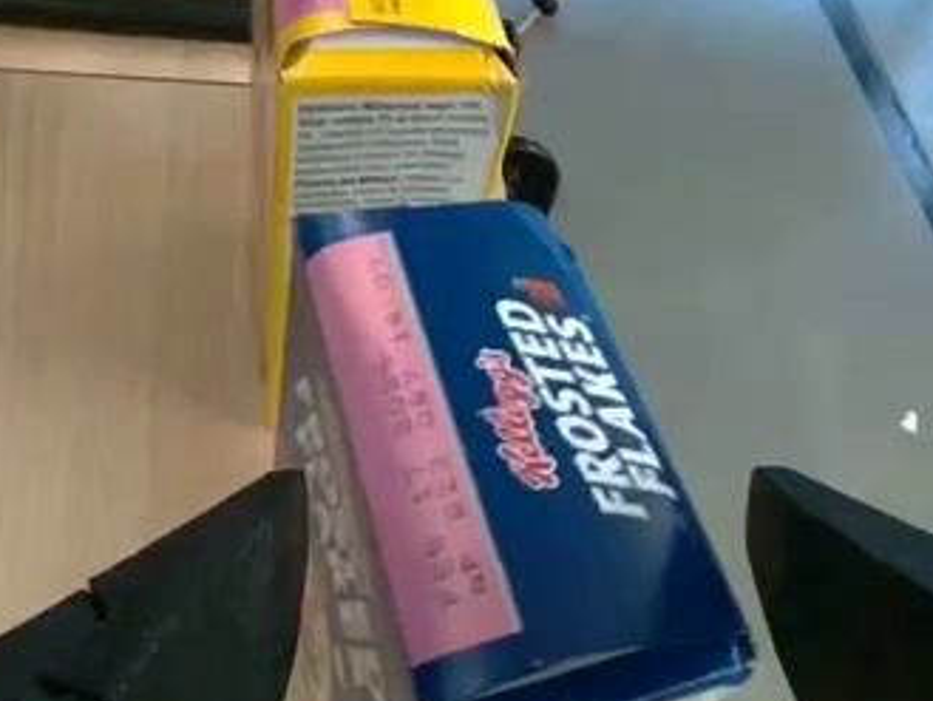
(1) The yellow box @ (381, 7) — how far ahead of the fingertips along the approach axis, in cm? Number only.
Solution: 6
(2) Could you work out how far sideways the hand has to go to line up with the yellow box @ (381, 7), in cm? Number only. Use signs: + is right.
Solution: -2
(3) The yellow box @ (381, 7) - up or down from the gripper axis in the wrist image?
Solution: up
